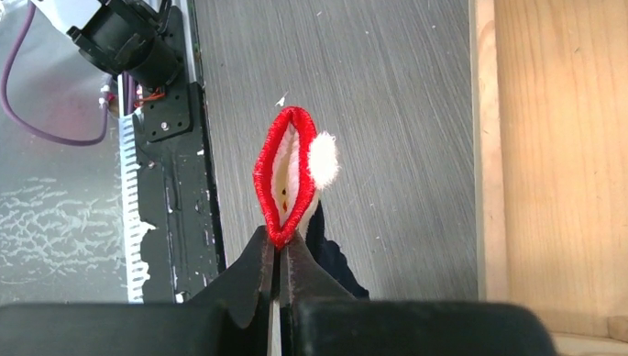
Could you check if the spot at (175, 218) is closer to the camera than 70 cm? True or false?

true

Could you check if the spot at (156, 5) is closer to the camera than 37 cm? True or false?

false

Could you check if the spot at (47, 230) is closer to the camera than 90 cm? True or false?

true

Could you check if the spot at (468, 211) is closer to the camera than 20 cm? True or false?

false

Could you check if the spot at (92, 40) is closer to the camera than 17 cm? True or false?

false

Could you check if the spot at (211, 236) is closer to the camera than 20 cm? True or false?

false

